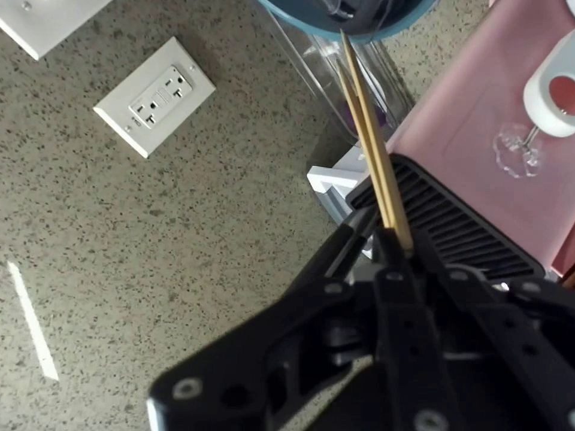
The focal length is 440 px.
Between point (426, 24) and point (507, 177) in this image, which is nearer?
point (507, 177)

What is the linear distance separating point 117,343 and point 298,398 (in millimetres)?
462

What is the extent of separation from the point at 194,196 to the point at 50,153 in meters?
0.15

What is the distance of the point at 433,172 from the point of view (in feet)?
0.66

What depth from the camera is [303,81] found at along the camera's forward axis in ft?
1.90

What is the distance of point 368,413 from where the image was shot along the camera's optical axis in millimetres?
80

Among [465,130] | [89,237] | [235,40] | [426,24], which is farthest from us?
[235,40]

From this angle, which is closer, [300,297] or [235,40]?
[300,297]

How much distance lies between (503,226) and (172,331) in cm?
44.3

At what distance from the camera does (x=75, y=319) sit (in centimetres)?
48.4

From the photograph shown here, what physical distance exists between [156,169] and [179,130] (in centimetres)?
5.0

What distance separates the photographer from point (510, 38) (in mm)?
212

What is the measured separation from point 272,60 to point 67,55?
22.6 cm

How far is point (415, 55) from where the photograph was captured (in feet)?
1.57

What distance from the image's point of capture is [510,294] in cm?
11.7

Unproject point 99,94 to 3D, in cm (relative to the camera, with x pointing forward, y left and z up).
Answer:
(45.1, 18.4, 12.0)

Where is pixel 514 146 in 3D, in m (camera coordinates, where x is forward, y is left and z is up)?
(0.210, -0.113, 0.034)

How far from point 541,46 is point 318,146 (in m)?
0.41

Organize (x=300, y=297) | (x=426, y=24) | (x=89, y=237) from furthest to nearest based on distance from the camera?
1. (x=89, y=237)
2. (x=426, y=24)
3. (x=300, y=297)

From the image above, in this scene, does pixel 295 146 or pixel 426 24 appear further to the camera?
pixel 295 146

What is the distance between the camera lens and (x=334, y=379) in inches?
4.74

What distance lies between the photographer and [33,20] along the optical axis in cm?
40.9

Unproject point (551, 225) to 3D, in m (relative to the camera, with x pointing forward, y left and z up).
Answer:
(0.215, -0.135, -0.005)
